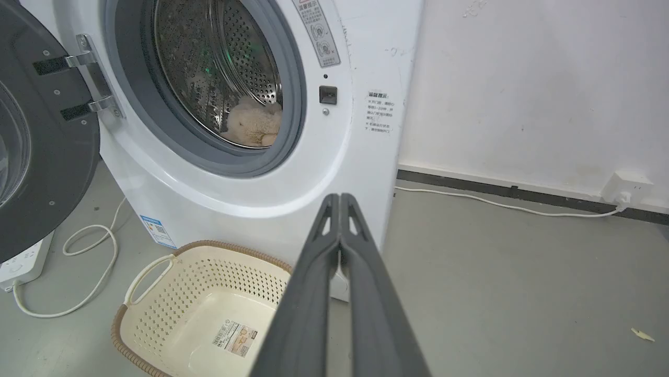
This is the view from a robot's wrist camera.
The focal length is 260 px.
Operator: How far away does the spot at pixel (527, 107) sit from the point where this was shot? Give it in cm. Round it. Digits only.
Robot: 70
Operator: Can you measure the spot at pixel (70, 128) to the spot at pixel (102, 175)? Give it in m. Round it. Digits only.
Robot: 0.78
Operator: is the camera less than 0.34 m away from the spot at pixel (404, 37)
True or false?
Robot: true
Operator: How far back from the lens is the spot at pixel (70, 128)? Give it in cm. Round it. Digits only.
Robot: 40
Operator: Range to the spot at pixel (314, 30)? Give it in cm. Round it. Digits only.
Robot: 28
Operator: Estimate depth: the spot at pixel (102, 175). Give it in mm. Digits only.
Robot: 1001
